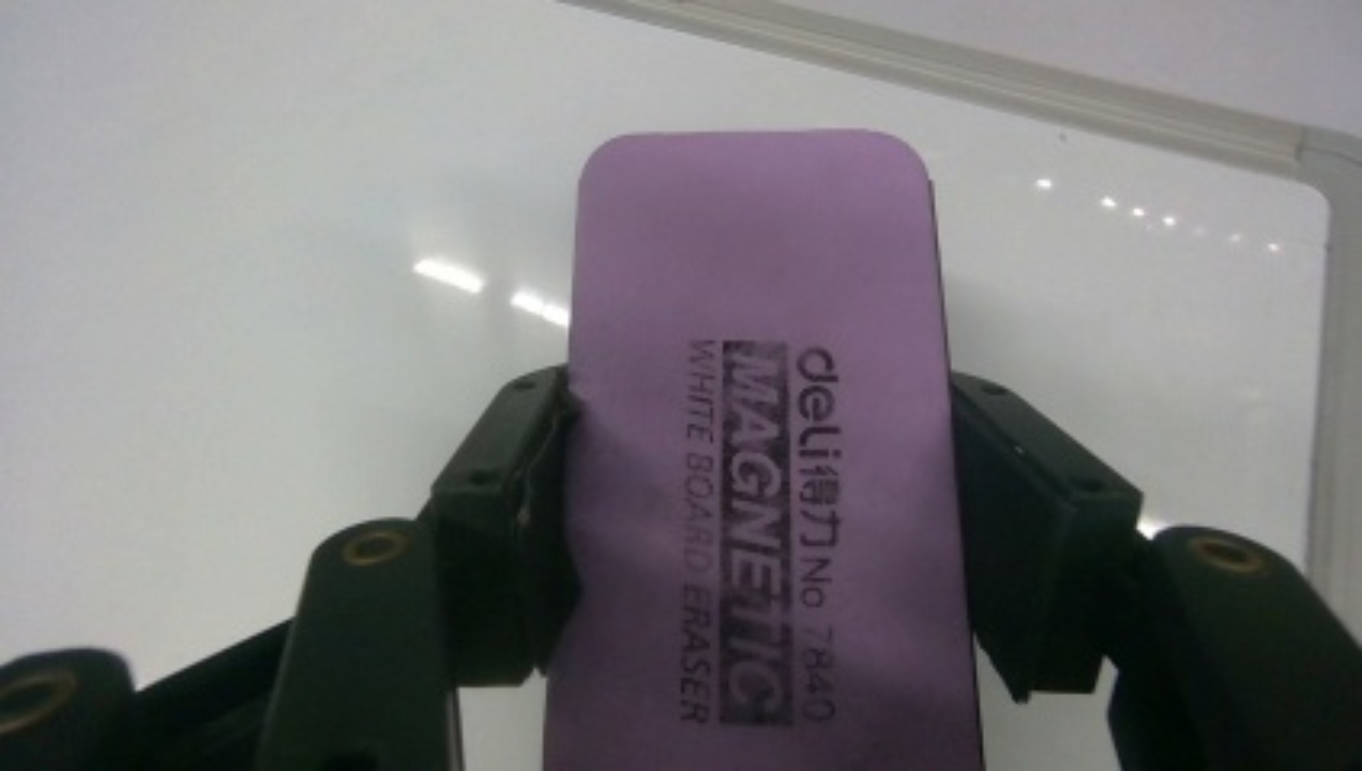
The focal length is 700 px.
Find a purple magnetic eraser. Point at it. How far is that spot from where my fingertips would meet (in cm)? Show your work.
Where the fingertips would meet: at (735, 425), depth ≈ 11.2 cm
Purple magnetic eraser: at (762, 650), depth ≈ 7.8 cm
Ahead = object depth − fingertip depth = 7.8 − 11.2 = -3.4 cm
Right of the fingertips ≈ 0.1 cm
Down from the fingertips ≈ 2.3 cm
Distance = √(ahead² + right² + down²) = √((-3.4)² + 0.1² + 2.3²) = 4.1 cm
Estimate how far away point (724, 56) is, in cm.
19.9
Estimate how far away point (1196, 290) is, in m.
0.165
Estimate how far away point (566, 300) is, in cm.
17.2
